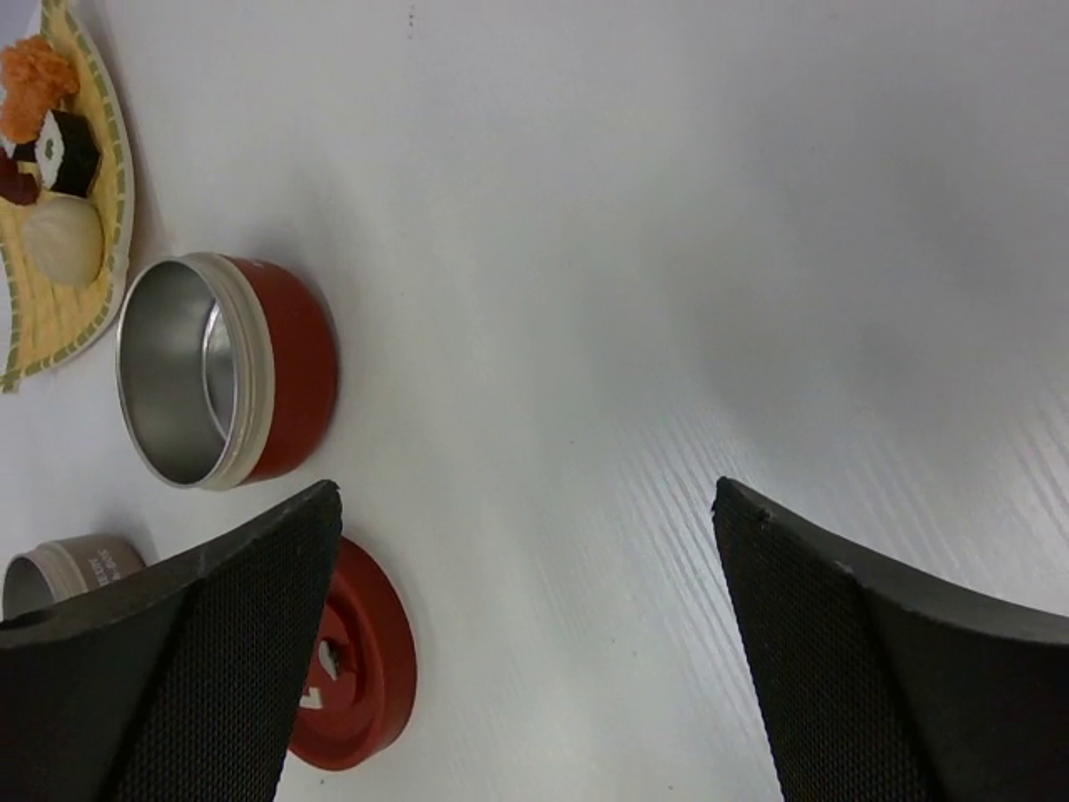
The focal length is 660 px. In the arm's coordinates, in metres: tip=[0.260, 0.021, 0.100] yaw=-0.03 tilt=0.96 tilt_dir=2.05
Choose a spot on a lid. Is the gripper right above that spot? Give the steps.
Lid: at (358, 700)
Spot straight below the gripper: (679, 447)
Offset right in the image ≈ -0.155 m
Offset up in the image ≈ -0.133 m
Image right, in the arm's axes = (cos(yaw), sin(yaw)) = (cos(-0.03), sin(-0.03)) = (1.000, -0.030)
Image up, in the arm's axes = (-sin(yaw), cos(yaw)) = (0.030, 1.000)
Move = offset right · image right + offset up · image up = -0.155 · (1.000, -0.030) + (-0.133) · (0.030, 1.000) = (-0.159, -0.128) m
New position = tip + move = (0.260, 0.021) + (-0.159, -0.128) = (0.101, -0.107) m
Distance to move = √((-0.159)² + (-0.128)²) = 0.204 m
Lined up (within 0.02 m)? 0.204 ≥ 0.02, so no
